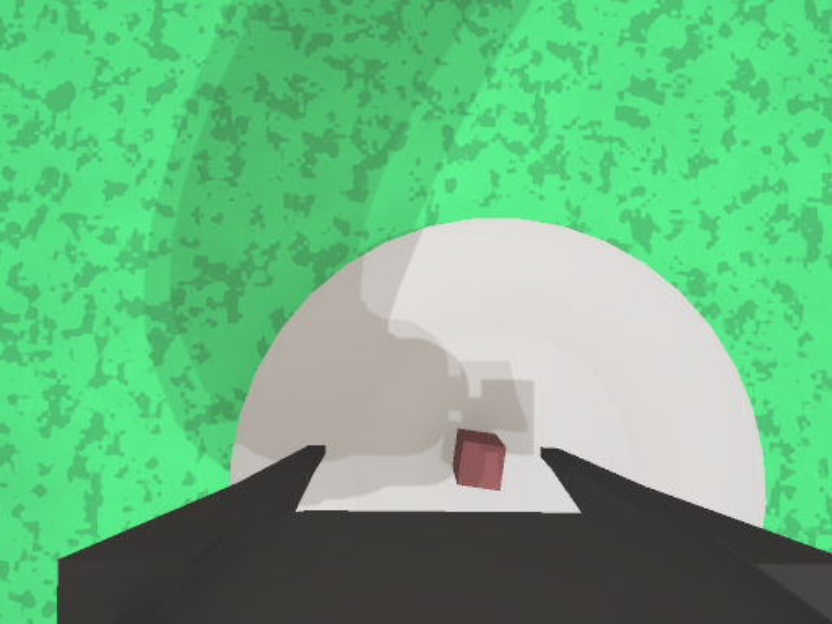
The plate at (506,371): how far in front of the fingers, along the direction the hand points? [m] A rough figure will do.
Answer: 0.02 metres.
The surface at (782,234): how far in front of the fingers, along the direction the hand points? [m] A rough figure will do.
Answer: 0.03 metres.
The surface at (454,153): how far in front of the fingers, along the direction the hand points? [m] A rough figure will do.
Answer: 0.03 metres.
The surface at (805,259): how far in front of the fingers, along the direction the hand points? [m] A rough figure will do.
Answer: 0.03 metres.
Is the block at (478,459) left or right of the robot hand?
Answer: Right.
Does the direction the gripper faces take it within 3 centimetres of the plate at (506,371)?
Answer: Nope.
